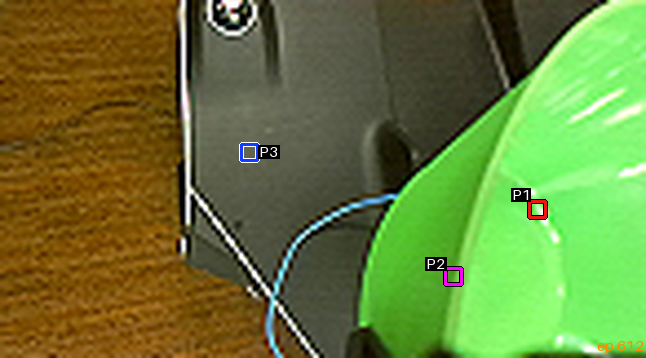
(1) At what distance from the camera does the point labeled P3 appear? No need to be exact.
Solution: That's 413 mm.
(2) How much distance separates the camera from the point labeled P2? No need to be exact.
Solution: Depth: 108 mm.
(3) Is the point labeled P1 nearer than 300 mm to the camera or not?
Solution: yes
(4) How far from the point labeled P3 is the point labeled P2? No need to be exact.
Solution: About 329 mm, straight-line.
